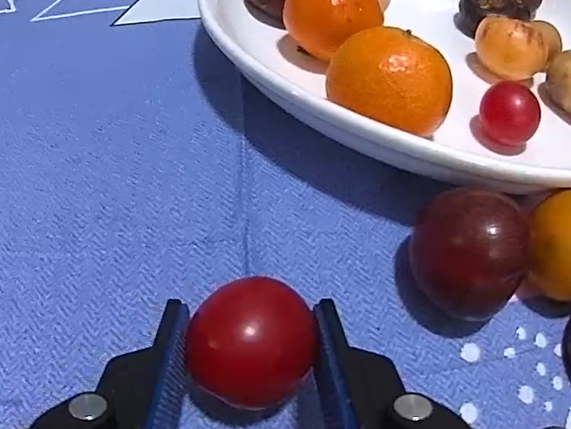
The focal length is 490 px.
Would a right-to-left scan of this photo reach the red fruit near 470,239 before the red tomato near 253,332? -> Yes
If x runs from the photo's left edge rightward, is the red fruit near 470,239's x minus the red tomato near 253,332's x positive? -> Yes
